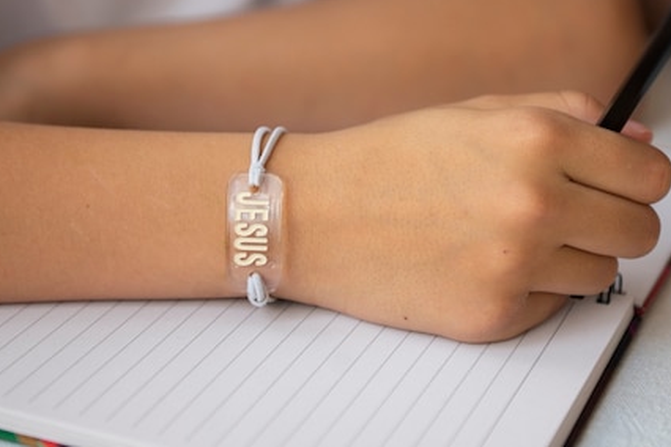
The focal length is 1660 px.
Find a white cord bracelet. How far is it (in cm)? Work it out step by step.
Position in the image: (257, 224)
Endpoints: (254, 304), (260, 128)
Size in pixels = √((260 - 254)² + (304 - 128)²) = 176 px
Real size ≈ 6.0 cm
Depth = focal length × real size / size in pixels = 1660 × 6.0 / 176 = 56.6 cm
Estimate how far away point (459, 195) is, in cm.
55.5
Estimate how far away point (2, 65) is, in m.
0.712
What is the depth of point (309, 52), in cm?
72.0
